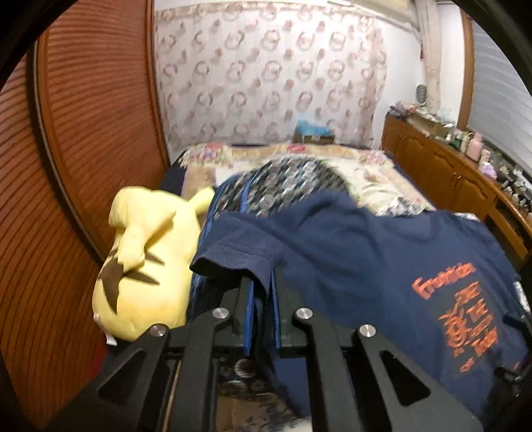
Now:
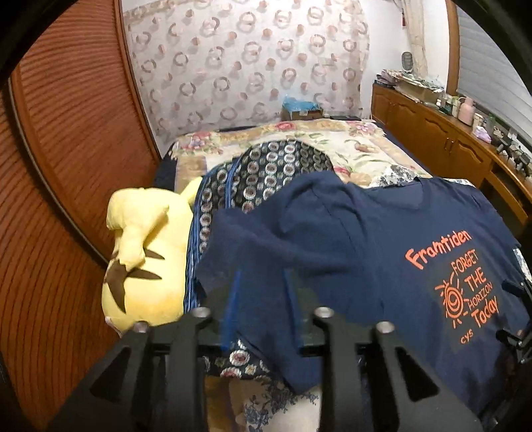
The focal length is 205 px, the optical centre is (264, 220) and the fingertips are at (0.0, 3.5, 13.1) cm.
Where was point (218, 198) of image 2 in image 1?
[233, 207]
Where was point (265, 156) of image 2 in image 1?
[284, 172]
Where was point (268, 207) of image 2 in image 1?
[282, 220]
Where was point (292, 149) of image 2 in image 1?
[310, 168]
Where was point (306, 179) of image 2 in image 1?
[324, 197]
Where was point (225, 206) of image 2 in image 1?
[239, 213]
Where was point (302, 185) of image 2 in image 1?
[319, 203]
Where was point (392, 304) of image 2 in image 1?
[399, 329]
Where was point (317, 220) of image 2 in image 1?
[330, 239]
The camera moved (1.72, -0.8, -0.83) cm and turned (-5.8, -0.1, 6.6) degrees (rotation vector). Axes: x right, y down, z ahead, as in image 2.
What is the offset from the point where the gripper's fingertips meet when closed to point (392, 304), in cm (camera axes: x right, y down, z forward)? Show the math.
Match in image 1: (399, 329)
Lens distortion: too large to triangulate
Depth by eye ≈ 19.7 cm
Right of the camera ≈ 15.5 cm
Down from the camera ≈ 10.1 cm
From the fingertips = (right, down, depth) - fingertips = (15.5, 10.1, 19.7) - (0.0, 3.5, 13.1) = (15.5, 6.6, 6.6) cm
Between the fingers? no
